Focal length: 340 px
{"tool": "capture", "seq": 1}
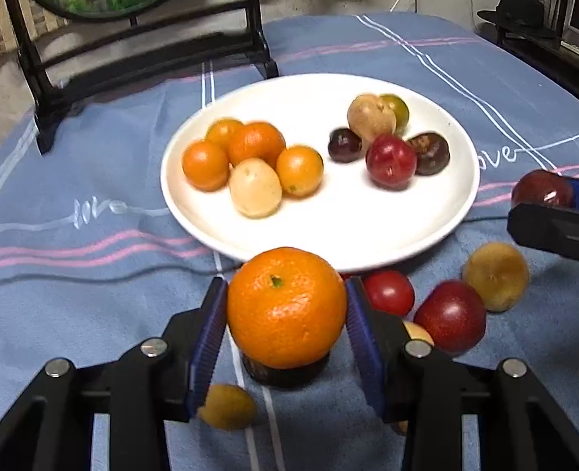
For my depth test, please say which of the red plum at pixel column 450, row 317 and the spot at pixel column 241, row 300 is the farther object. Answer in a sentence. Given the red plum at pixel column 450, row 317 and the spot at pixel column 241, row 300, the farther one from the lens is the red plum at pixel column 450, row 317.
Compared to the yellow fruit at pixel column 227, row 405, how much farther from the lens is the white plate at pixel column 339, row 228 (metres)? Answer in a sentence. The distance from the camera to the white plate at pixel column 339, row 228 minus the distance to the yellow fruit at pixel column 227, row 405 comes out to 0.082 m.
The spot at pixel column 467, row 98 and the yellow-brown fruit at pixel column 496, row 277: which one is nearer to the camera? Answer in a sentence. Of the spot at pixel column 467, row 98 and the yellow-brown fruit at pixel column 496, row 277, nearest the camera position is the yellow-brown fruit at pixel column 496, row 277.
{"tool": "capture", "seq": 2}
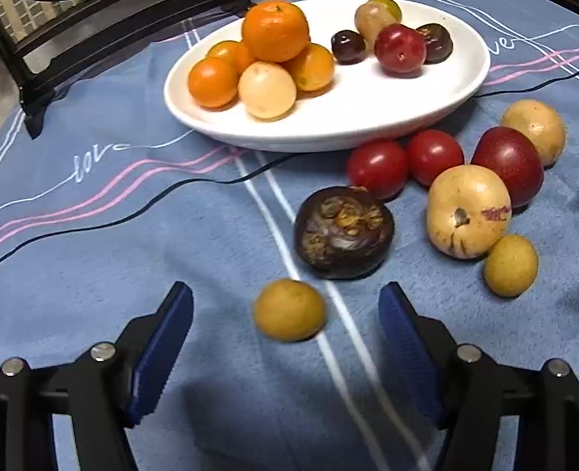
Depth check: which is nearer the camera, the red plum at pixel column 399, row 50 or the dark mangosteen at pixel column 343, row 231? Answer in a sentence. For the red plum at pixel column 399, row 50 versus the dark mangosteen at pixel column 343, row 231, closer to the camera is the dark mangosteen.
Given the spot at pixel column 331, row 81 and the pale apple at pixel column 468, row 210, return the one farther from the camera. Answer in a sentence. Between the pale apple at pixel column 468, row 210 and the spot at pixel column 331, row 81, the one that lies farther from the camera is the spot at pixel column 331, row 81.
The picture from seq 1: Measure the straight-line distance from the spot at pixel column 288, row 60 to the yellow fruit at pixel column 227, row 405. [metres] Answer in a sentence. The vector from the spot at pixel column 288, row 60 to the yellow fruit at pixel column 227, row 405 has a length of 0.451 m.
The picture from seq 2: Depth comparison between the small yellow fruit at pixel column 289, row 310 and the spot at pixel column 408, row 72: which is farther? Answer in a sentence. Between the small yellow fruit at pixel column 289, row 310 and the spot at pixel column 408, row 72, the one lying at greater depth is the spot at pixel column 408, row 72.
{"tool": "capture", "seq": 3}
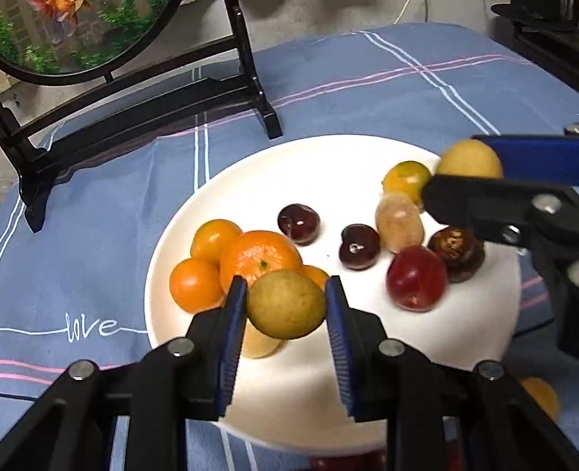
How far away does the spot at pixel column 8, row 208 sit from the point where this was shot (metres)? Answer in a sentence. The range from the camera to the spot at pixel column 8, row 208 is 0.368 m.
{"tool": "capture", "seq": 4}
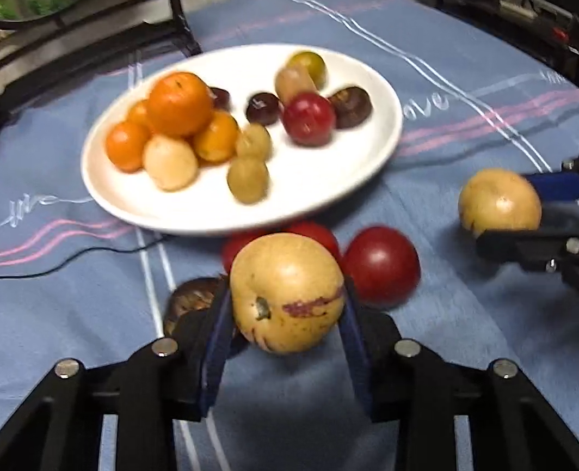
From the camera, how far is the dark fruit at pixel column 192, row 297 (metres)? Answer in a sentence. The distance from the camera to the dark fruit at pixel column 192, row 297 is 0.157 m.
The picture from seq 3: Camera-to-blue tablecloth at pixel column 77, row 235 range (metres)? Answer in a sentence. Looking through the camera, the blue tablecloth at pixel column 77, row 235 is about 0.312 m away.
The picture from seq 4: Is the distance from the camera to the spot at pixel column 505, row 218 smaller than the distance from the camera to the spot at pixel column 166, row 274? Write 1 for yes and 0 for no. 1
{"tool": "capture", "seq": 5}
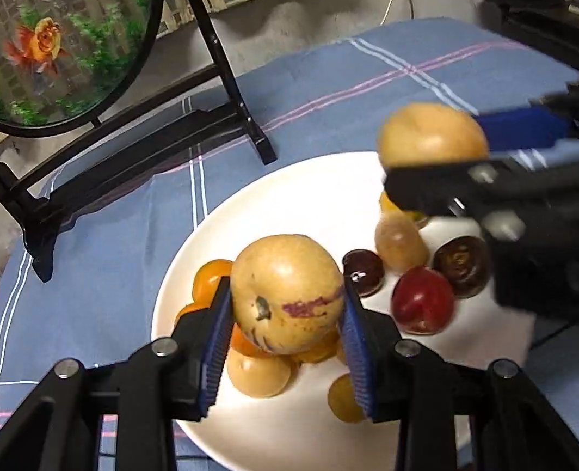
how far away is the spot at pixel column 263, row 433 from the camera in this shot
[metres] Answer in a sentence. The camera's distance to the spot at pixel column 263, row 433 comes out to 0.175 m.
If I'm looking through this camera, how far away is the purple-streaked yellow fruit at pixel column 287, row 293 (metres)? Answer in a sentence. The z-distance from the camera to the purple-streaked yellow fruit at pixel column 287, row 293 is 0.096 m.
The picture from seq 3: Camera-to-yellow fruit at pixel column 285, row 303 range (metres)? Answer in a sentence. The depth of the yellow fruit at pixel column 285, row 303 is 0.108 m.
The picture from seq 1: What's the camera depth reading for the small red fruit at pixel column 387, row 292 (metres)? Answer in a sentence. From the look of it, the small red fruit at pixel column 387, row 292 is 0.177 m from the camera.
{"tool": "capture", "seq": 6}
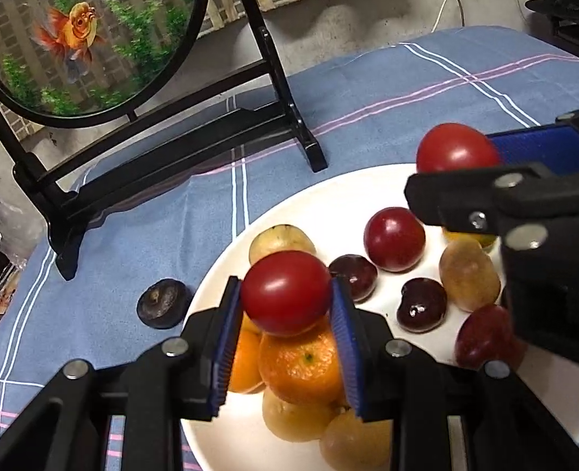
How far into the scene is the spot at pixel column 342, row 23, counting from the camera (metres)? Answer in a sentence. The spot at pixel column 342, row 23 appears at a camera distance of 0.839 m.
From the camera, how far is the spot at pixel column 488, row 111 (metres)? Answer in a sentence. The distance between the lens and the spot at pixel column 488, row 111 is 0.285 m.
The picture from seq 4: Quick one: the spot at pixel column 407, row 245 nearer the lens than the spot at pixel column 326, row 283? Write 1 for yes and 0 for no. 0
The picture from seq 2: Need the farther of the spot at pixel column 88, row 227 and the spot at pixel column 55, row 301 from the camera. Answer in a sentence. Between the spot at pixel column 88, row 227 and the spot at pixel column 55, row 301, the greater distance from the camera belongs to the spot at pixel column 88, row 227.
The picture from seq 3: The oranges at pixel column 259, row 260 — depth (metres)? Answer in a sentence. From where the picture was taken, the oranges at pixel column 259, row 260 are about 0.165 m away.
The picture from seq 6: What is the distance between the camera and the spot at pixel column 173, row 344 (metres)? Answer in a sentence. The spot at pixel column 173, row 344 has a depth from the camera of 0.081 m.
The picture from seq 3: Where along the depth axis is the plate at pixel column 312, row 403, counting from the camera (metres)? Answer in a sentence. The estimated depth of the plate at pixel column 312, row 403 from the camera is 0.177 m.
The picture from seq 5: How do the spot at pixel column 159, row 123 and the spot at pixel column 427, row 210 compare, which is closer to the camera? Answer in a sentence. Between the spot at pixel column 159, row 123 and the spot at pixel column 427, row 210, the one more in the foreground is the spot at pixel column 427, row 210.
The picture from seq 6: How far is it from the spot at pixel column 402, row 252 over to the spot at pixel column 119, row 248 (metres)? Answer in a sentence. In the real scene, the spot at pixel column 402, row 252 and the spot at pixel column 119, row 248 are separated by 0.301 m, point to point.
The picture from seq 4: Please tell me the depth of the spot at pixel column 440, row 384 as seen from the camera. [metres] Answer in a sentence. The camera depth at the spot at pixel column 440, row 384 is 0.066 m.
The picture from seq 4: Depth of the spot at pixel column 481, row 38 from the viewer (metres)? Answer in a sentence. The picture puts the spot at pixel column 481, row 38 at a depth of 0.374 m.
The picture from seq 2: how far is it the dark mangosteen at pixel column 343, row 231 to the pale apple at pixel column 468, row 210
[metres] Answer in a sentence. Between the dark mangosteen at pixel column 343, row 231 and the pale apple at pixel column 468, row 210, the distance is 0.054 m.
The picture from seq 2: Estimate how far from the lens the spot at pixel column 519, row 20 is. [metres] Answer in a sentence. The camera depth at the spot at pixel column 519, row 20 is 0.257 m.
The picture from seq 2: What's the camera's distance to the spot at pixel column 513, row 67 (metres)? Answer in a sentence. The camera depth at the spot at pixel column 513, row 67 is 0.215 m.
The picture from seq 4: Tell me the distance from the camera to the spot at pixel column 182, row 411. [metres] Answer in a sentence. The camera's distance to the spot at pixel column 182, row 411 comes out to 0.070 m.
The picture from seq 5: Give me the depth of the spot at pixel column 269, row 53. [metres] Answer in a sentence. The camera's distance to the spot at pixel column 269, row 53 comes out to 0.931 m.
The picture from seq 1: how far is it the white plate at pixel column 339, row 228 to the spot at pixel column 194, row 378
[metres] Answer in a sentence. The segment joining the white plate at pixel column 339, row 228 and the spot at pixel column 194, row 378 has a length of 0.171 m.
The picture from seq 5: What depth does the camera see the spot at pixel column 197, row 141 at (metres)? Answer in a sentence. The camera's distance to the spot at pixel column 197, row 141 comes out to 0.397 m.
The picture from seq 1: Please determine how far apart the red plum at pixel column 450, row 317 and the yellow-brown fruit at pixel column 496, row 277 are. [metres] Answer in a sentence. The segment joining the red plum at pixel column 450, row 317 and the yellow-brown fruit at pixel column 496, row 277 has a length of 0.046 m.
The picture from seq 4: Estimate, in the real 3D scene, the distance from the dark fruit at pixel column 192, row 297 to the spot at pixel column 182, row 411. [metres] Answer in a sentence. The real-world distance between the dark fruit at pixel column 192, row 297 and the spot at pixel column 182, row 411 is approximately 0.091 m.
